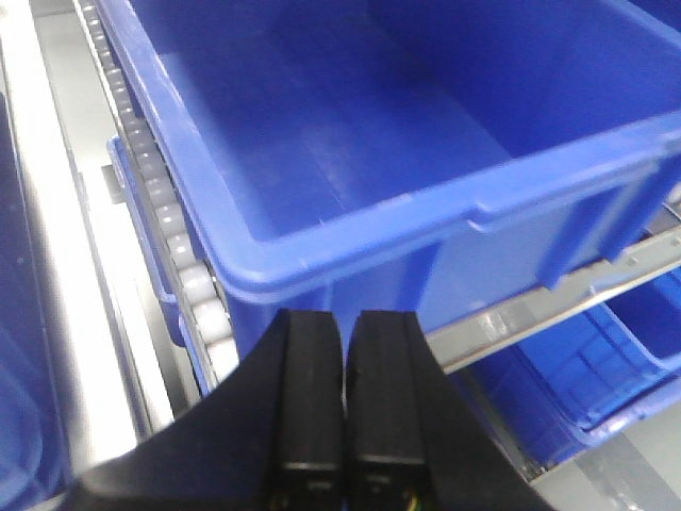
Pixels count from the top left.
Prompt: Where along the depth axis is point x=614, y=388, counting from the camera, in inches? Number only.
Response: 28.0

Prompt: What's the distance to point x=195, y=493 from the camera position, in inches? Number only.
Response: 2.5

Prompt: the camera and point x=324, y=399 more than 2.3 inches apart? Reply YES or NO.
Response: YES.

Prompt: please estimate depth for point x=507, y=390
Answer in inches. Number only.
Response: 32.9

Prompt: Can you tell how far point x=382, y=494 is from the camera, in inches? Number only.
Response: 3.0

Prompt: I'd like the distance from the camera to point x=50, y=138. Answer in inches. Number only.
Response: 18.1

Prompt: Compute the depth of point x=555, y=115 in camera coordinates. Answer in inches. Number only.
Response: 18.0

